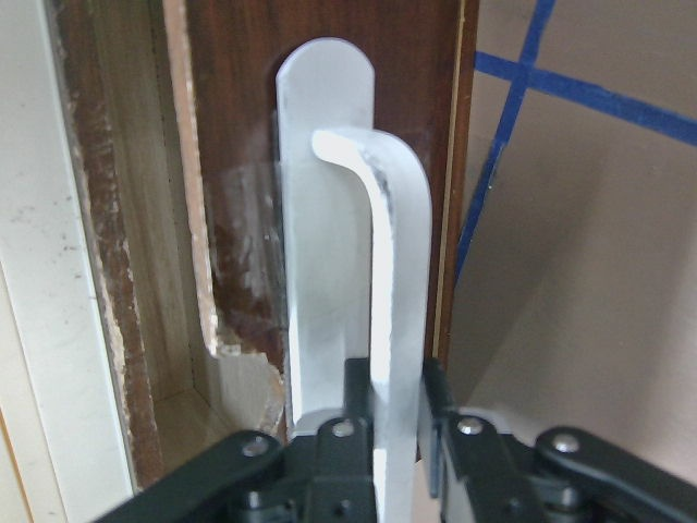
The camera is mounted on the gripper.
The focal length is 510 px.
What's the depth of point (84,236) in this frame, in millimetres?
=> Maybe 184 millimetres.
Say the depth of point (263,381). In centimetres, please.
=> 26.6 centimetres from the camera.
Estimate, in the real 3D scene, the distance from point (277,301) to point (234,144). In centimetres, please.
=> My estimate is 4.5 centimetres.
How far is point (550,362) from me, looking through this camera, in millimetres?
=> That's 289 millimetres.
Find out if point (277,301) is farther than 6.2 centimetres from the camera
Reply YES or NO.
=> YES
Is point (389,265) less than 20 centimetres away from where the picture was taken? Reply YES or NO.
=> YES
